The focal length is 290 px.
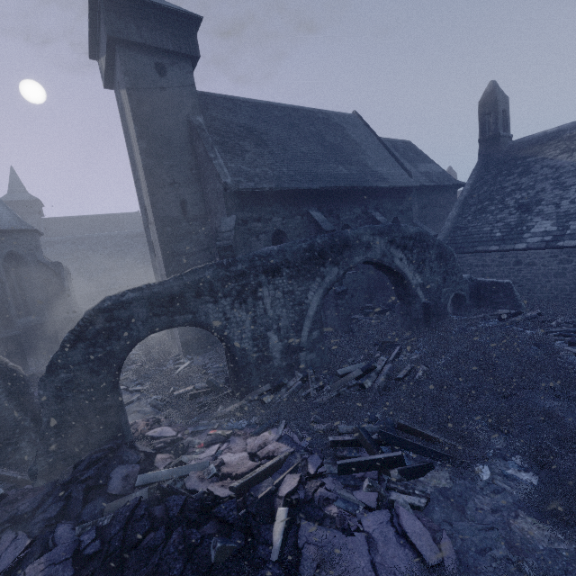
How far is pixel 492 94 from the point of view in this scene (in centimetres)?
1855

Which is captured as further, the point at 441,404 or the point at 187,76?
the point at 187,76

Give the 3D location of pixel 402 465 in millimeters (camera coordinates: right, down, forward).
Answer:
(2135, 3308, 5359)

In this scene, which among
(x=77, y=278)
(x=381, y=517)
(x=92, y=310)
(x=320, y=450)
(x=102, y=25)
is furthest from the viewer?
(x=77, y=278)

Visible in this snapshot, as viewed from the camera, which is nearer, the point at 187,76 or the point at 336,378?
the point at 336,378

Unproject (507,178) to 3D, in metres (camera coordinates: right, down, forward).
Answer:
(13.08, -6.53, 17.19)

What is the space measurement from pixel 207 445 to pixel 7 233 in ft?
54.1

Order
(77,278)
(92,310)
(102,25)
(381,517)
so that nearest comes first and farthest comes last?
1. (381,517)
2. (92,310)
3. (102,25)
4. (77,278)

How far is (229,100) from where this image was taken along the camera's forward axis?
15.9m

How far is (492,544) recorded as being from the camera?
4109 mm

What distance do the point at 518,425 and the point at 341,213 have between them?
38.7 ft

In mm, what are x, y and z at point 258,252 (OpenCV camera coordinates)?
(-897, -1091, 8836)

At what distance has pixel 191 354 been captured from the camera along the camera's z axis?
1373 cm

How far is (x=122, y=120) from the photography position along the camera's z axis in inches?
558

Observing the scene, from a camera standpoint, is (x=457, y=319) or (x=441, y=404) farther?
(x=457, y=319)

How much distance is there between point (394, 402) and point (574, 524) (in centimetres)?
355

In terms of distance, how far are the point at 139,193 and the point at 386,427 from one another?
48.3ft

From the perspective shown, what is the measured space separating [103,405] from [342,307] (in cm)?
1001

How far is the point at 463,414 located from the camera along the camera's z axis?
6.77 metres

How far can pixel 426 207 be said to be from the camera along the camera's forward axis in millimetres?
20297

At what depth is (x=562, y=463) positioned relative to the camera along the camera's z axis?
4.93 metres

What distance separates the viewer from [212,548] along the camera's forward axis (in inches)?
156

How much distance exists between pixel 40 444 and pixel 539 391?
11.8m
